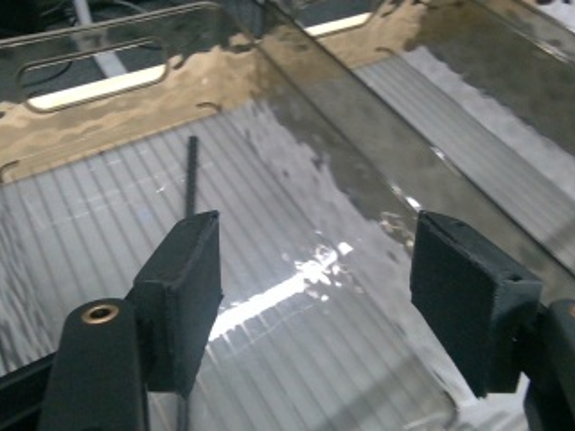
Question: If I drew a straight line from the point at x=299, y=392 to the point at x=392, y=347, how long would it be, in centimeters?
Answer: around 6 centimeters

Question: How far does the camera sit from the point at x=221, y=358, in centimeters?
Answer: around 19 centimeters

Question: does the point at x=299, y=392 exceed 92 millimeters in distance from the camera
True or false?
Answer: true

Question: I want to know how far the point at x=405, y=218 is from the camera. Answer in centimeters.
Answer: around 17 centimeters

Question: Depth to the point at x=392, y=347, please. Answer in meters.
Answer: around 0.21 meters

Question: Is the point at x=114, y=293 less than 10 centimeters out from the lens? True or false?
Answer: false

